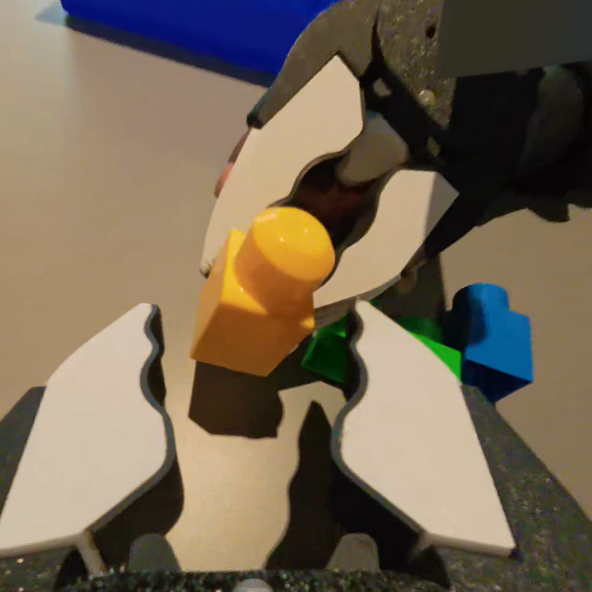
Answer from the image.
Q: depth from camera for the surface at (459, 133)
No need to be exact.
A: 166 mm from the camera.
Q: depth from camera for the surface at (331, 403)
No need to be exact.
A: 185 mm from the camera.
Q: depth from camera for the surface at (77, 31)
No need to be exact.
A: 328 mm from the camera.
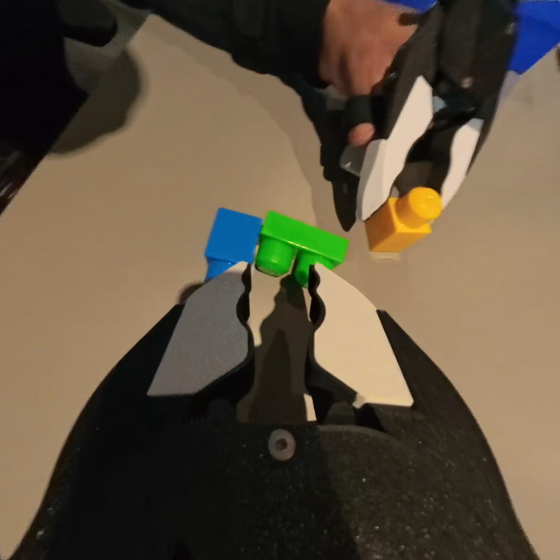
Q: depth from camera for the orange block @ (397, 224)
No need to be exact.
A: 182 mm from the camera.
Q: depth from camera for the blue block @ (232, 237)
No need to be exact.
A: 159 mm from the camera.
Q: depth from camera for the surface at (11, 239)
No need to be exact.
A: 161 mm from the camera.
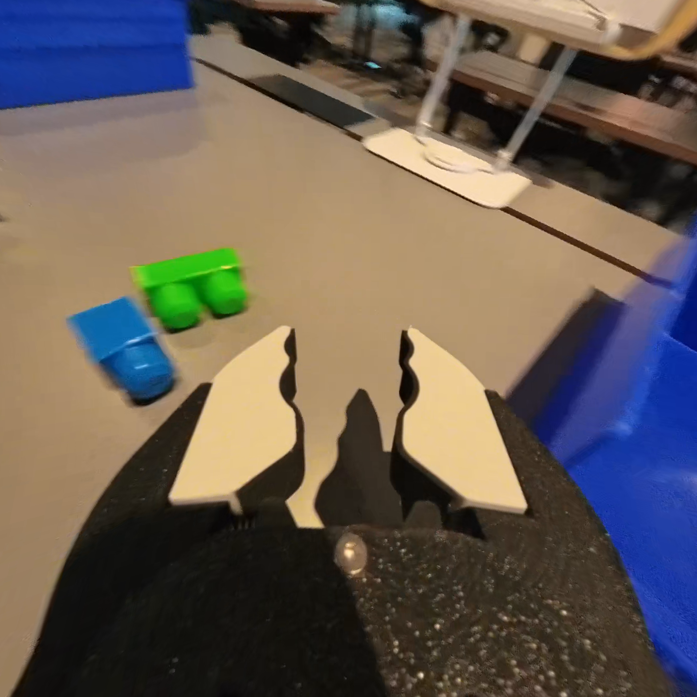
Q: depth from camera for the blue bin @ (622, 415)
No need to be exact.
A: 91 mm from the camera.
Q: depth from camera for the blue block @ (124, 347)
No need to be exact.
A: 158 mm from the camera.
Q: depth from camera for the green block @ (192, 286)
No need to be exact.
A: 202 mm from the camera.
